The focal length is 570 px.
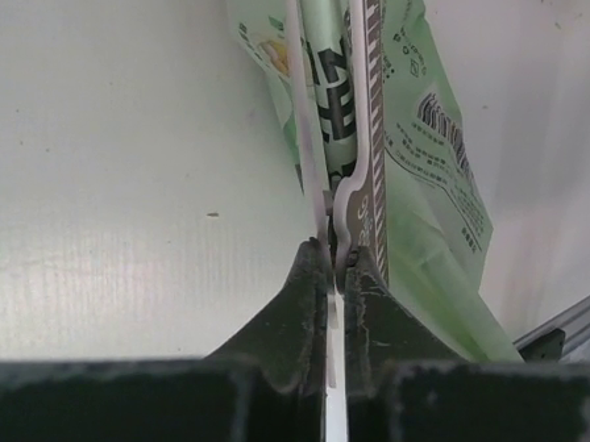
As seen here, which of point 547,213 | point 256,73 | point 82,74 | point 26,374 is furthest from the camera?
point 547,213

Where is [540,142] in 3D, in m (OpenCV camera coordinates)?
(0.220, -0.070, 0.486)

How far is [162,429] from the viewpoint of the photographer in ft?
0.11

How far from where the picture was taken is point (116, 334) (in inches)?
11.25

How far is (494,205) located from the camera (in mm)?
467

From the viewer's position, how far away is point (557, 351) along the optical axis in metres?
0.62

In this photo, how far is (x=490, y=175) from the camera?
45.0 centimetres

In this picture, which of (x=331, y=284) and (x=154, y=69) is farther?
(x=154, y=69)

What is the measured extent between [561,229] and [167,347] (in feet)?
1.42

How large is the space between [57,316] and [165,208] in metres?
0.07

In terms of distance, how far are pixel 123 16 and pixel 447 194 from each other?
16.6cm

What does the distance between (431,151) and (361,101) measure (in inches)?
5.46

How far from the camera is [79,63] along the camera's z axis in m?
0.23

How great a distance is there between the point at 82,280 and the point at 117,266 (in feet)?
0.05

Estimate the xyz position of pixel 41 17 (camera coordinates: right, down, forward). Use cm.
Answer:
(-9.6, -7.8, 22.0)

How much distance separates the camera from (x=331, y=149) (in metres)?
0.14

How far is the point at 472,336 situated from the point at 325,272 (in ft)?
0.41

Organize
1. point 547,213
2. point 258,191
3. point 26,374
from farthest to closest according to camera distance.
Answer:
point 547,213 → point 258,191 → point 26,374

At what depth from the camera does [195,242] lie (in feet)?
0.97

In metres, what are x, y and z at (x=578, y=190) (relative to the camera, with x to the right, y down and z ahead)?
(0.297, -0.032, 0.565)

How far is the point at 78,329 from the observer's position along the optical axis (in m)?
0.27

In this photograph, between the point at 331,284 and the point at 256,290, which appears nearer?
the point at 331,284

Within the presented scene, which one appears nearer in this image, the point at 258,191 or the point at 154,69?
the point at 154,69
